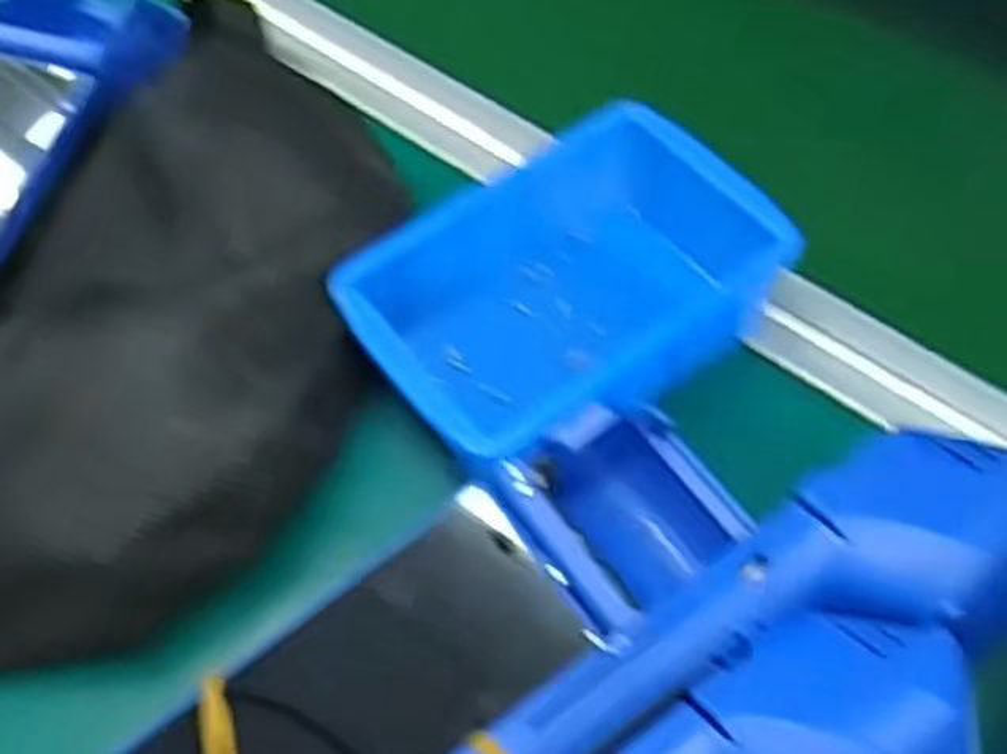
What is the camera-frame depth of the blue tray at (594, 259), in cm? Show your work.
Edge pixels: (397, 390), (747, 180)
Actual span parallel to the image plane: about 15.6 cm
Span in pixels = sqrt((747 - 397)^2 + (390 - 180)^2) = 408 px
Focal length: about 1070 px
Depth = focal length * actual span / span in pixels = 1070 * 15.6 / 408 = 40.9 cm
